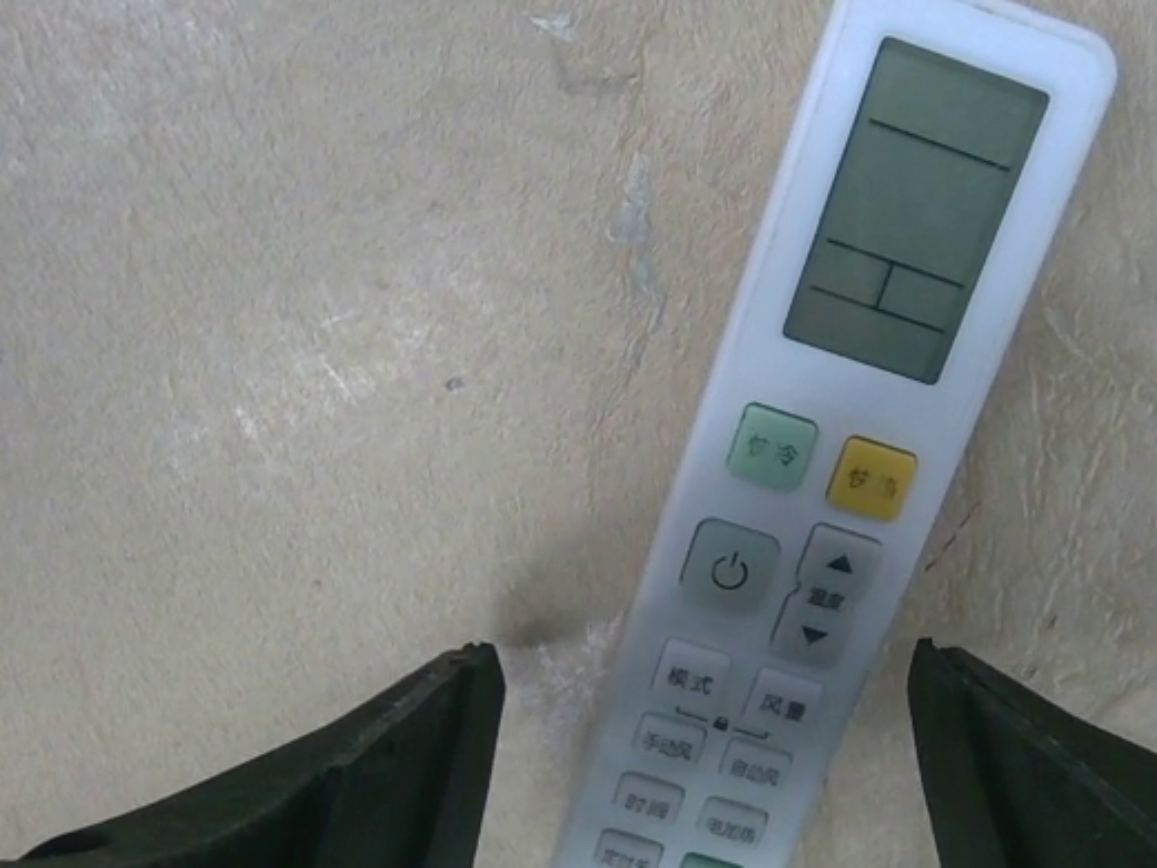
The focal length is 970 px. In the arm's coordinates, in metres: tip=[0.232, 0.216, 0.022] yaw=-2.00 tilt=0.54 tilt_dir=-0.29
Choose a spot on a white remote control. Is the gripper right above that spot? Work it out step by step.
White remote control: at (837, 484)
Going straight down, the gripper lands at: (706, 667)
Gap right in the picture ≈ 0.019 m
Gap up in the picture ≈ 0.032 m
Picture right, in the arm's axes = (cos(yaw), sin(yaw)) = (cos(-2.00), sin(-2.00)) = (-0.416, -0.909)
Picture up, in the arm's axes = (-sin(yaw), cos(yaw)) = (0.909, -0.416)
Move = gap right × picture right + gap up × picture up = 0.019 × (-0.416, -0.909) + 0.032 × (0.909, -0.416) = (0.021, -0.031) m
Target = tip + move = (0.232, 0.216) + (0.021, -0.031) = (0.253, 0.185) m
Distance to move = √(0.021² + (-0.031)²) = 0.037 m
Lined up (within 0.02 m)? 0.037 ≥ 0.02, so no
